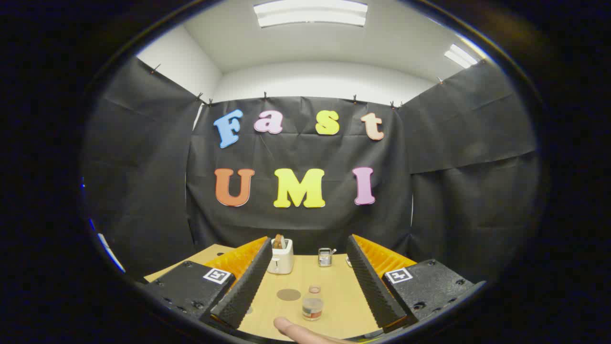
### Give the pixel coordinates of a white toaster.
(280, 258)

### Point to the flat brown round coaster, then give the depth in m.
(288, 294), 0.470 meters

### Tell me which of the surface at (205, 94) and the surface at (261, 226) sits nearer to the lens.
Closer: the surface at (261, 226)

